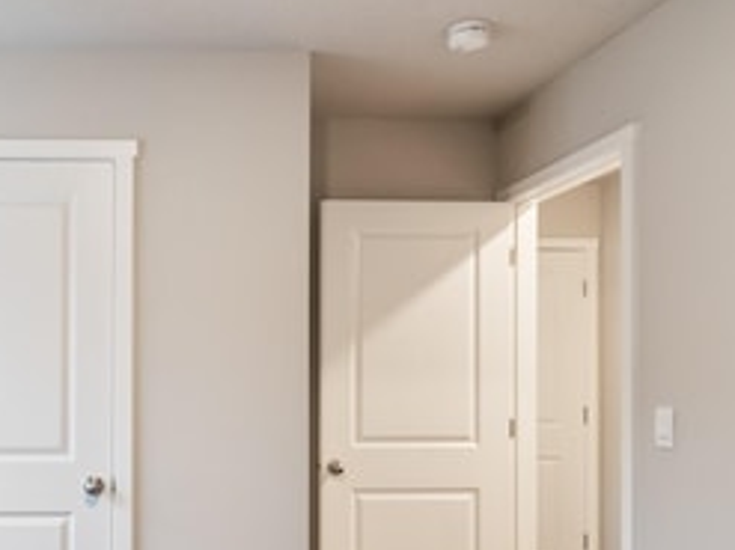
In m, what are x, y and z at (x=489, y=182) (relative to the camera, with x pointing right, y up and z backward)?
(0.50, 0.38, -3.96)

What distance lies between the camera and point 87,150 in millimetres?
2715

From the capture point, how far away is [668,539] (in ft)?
8.31

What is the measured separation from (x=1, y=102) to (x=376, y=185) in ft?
5.57

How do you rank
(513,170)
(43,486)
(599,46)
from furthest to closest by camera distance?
(513,170) → (599,46) → (43,486)

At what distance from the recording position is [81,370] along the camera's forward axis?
262 cm

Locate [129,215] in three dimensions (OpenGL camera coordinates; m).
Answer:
(-0.82, 0.20, -2.71)

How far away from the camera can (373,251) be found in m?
3.56

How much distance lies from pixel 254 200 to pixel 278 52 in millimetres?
512

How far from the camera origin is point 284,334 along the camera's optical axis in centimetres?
279

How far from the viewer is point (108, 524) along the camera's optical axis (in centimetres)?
255

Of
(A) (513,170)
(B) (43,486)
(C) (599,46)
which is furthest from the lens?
(A) (513,170)

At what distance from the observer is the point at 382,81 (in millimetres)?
3363

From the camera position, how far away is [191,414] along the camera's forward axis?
2680mm

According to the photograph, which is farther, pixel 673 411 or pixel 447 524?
pixel 447 524

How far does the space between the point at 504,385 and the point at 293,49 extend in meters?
1.64

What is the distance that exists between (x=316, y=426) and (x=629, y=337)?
1251mm

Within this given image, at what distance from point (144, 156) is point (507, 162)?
172 cm

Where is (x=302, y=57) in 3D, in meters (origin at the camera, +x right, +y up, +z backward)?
(-0.26, 0.72, -2.94)

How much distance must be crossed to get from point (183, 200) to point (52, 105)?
553 mm

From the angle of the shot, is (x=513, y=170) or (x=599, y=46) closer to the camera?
(x=599, y=46)

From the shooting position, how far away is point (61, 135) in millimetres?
2723
